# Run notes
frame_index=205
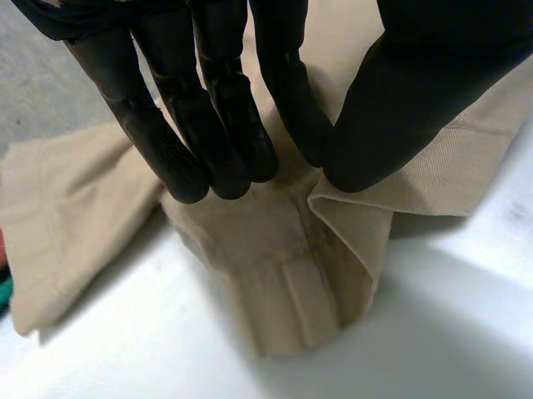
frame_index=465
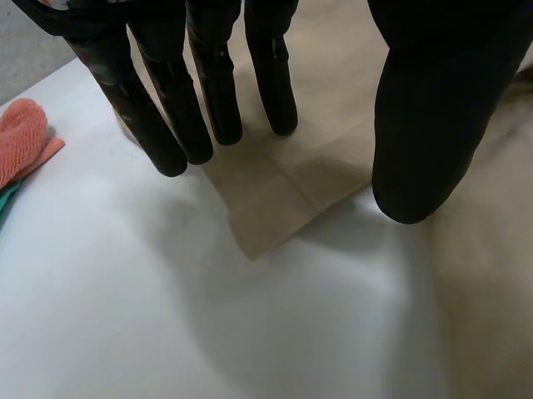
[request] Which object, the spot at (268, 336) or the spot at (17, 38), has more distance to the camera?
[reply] the spot at (17, 38)
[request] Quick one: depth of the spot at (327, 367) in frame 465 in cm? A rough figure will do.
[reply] about 11 centimetres
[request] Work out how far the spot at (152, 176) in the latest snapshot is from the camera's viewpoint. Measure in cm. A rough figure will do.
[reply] about 21 centimetres
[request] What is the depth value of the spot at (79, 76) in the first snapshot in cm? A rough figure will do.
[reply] about 59 centimetres
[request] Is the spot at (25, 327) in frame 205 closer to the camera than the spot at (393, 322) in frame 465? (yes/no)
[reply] no
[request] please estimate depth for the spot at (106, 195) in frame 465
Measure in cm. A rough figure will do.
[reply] about 21 centimetres
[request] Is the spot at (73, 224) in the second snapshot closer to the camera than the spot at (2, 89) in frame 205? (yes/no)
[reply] yes
